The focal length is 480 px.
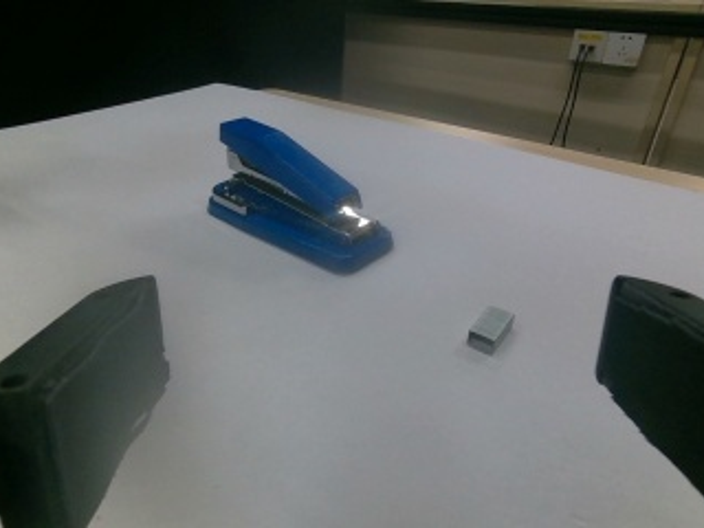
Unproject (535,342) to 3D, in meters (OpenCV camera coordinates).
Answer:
(0.085, 0.036, 0.224)

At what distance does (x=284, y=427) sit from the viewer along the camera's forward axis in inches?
7.09

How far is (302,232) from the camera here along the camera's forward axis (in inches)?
11.27

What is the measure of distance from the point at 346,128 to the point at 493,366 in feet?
1.169

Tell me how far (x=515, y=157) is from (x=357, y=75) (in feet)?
4.649

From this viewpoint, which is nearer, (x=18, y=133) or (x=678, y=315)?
(x=678, y=315)

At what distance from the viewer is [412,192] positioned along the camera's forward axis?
0.368 metres

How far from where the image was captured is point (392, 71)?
164.5 cm

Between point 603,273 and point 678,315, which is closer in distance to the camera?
point 678,315

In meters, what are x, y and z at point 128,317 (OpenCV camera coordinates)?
(-0.035, 0.008, 0.073)

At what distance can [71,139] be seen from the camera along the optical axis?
1.544 ft

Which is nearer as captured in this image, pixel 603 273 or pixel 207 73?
pixel 603 273

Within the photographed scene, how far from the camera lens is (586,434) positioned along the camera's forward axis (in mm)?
180

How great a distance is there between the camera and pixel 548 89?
1.423 metres

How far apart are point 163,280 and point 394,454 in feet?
0.526

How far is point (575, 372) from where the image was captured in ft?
0.683

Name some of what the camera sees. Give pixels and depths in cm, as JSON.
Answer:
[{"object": "wall socket", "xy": [608, 45], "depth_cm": 129.2}]

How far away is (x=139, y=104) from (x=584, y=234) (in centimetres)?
53.3
